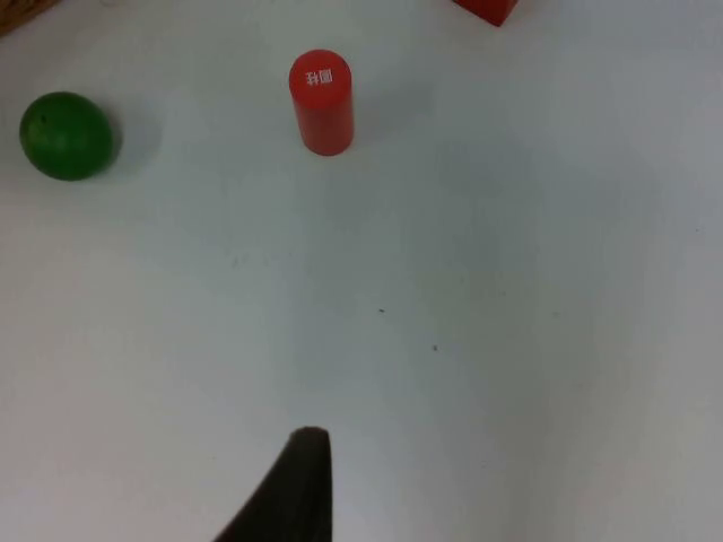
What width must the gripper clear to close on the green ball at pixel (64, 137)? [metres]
Close to 0.044 metres.
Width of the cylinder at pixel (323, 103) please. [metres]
roughly 0.029 metres
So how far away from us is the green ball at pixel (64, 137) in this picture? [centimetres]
Depth: 33.9 centimetres.
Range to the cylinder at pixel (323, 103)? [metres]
I'd say 0.319 metres.
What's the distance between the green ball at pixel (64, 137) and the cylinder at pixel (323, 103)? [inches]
I get 5.1 inches.
